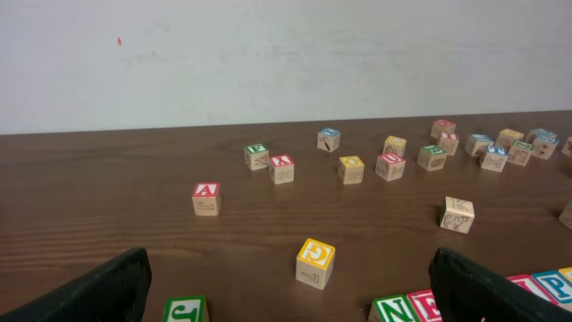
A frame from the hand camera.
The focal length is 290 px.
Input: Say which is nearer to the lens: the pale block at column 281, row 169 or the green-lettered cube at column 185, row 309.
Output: The green-lettered cube
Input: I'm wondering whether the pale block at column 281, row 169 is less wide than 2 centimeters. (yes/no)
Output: No
